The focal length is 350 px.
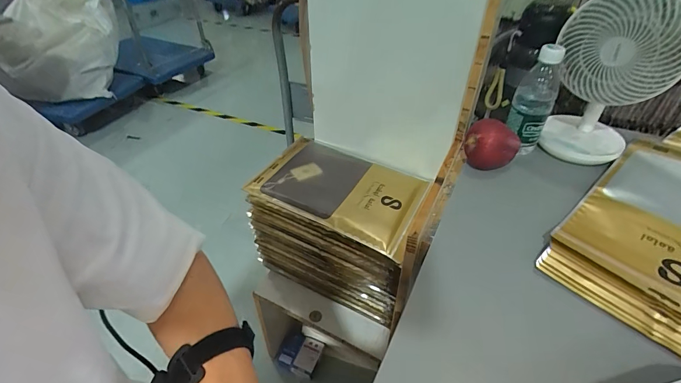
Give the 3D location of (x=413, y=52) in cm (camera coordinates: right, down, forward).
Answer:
(12.9, -24.5, 61.7)

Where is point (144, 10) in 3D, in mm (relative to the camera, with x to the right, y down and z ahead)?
(-1147, -1062, 2043)

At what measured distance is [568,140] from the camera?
0.596m

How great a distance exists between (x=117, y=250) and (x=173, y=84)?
255.8 centimetres

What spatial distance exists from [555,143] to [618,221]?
0.172 meters

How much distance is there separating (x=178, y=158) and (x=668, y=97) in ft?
6.355

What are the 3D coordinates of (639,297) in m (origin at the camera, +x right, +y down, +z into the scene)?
(0.325, 0.115, 0.378)

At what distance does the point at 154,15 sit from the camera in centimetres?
200.3

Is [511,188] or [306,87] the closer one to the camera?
[511,188]

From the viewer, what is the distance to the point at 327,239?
0.686 m

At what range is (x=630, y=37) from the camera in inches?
18.67

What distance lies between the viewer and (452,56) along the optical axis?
68.1 centimetres

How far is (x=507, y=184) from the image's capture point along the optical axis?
1.805ft

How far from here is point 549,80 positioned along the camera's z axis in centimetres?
55.0

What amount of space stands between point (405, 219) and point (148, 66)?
6.805 feet

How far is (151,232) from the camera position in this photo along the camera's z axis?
288mm

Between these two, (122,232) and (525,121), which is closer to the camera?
(122,232)

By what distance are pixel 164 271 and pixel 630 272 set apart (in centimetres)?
49.0

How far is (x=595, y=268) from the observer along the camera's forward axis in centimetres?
40.3

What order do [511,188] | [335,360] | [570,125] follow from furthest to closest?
[335,360] → [570,125] → [511,188]

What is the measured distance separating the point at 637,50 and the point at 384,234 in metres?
0.463

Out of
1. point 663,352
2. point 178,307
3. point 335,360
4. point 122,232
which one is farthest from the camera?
point 335,360

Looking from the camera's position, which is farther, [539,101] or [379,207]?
[379,207]
